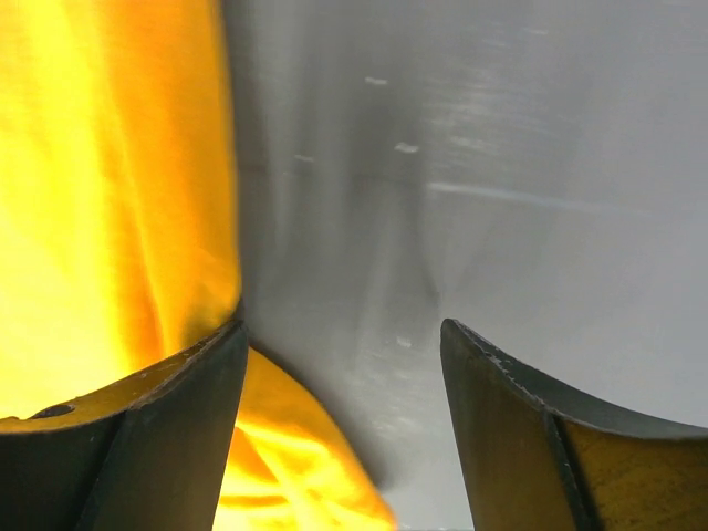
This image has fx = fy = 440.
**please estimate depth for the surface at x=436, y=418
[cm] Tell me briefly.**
Close to 18.7cm.

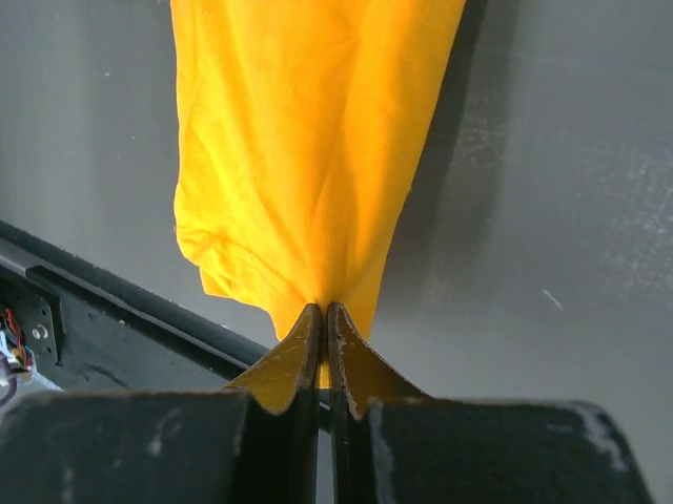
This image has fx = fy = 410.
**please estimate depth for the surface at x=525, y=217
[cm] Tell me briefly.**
Close to 17.0cm.

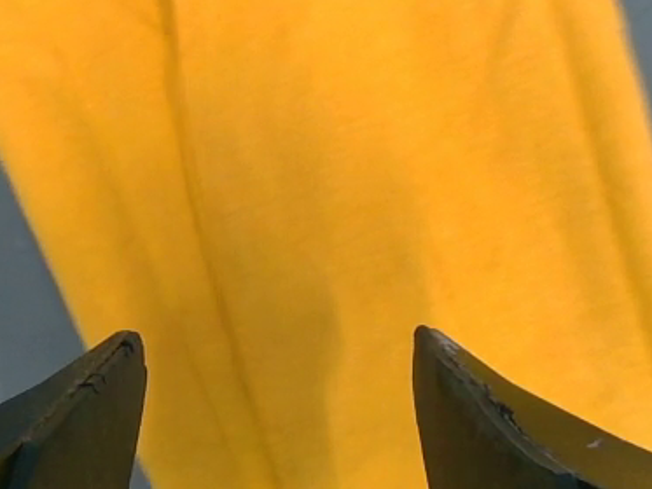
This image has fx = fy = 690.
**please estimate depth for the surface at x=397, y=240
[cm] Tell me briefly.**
Close to 18.3cm.

